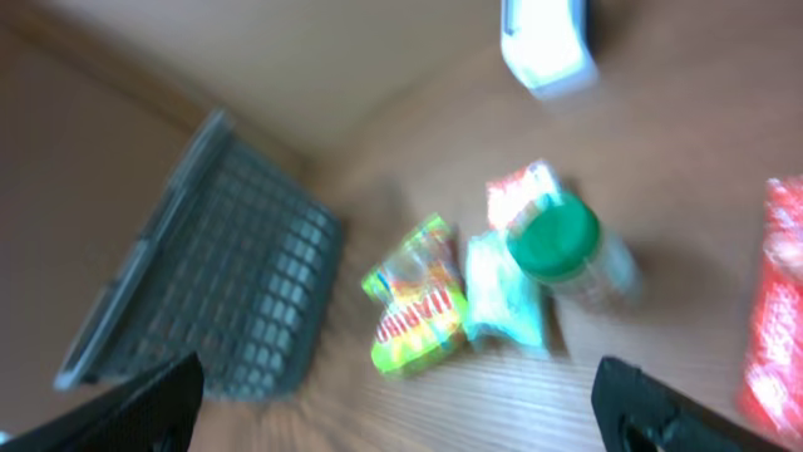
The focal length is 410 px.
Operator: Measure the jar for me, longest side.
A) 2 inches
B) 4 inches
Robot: B) 4 inches
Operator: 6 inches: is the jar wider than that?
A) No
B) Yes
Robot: A) No
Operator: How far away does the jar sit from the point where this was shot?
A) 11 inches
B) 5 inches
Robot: A) 11 inches
